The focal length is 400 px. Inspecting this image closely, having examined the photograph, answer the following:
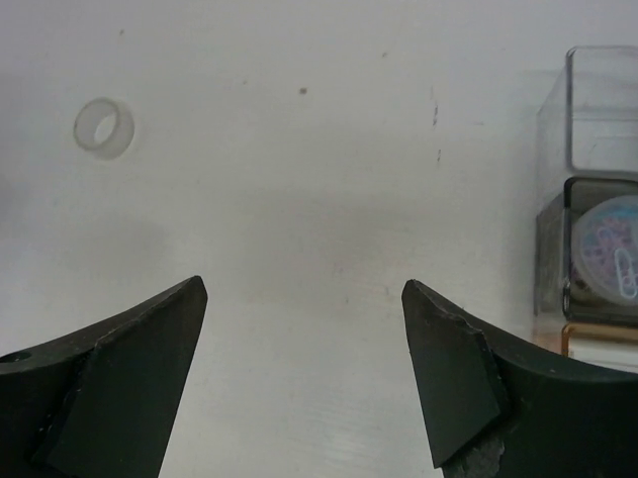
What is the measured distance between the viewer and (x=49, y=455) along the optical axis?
0.068m

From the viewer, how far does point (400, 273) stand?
29.1 centimetres

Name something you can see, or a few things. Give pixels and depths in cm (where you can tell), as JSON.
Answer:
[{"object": "small round tub", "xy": [611, 257], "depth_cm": 21.2}, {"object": "clear grey-tinted plastic organiser", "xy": [603, 87]}]

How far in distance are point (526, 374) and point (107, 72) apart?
44.5cm

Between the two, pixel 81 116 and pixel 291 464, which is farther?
pixel 81 116

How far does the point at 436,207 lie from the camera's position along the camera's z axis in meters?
0.295

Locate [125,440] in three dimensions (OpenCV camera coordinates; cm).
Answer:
(-4.5, 4.7, 9.1)

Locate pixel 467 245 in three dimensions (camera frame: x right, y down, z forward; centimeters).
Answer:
(10.7, 0.4, 28.5)

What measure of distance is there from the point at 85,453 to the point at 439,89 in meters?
0.319

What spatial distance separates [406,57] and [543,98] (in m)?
0.110

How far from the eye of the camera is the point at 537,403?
0.060m

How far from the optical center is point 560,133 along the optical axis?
253mm

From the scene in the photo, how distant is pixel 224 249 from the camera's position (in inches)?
12.76

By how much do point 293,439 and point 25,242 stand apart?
0.306 meters

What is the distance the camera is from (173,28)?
382 millimetres

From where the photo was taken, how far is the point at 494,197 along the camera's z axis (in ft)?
0.943

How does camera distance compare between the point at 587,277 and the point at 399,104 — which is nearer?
the point at 587,277

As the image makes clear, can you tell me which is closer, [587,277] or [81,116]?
[587,277]
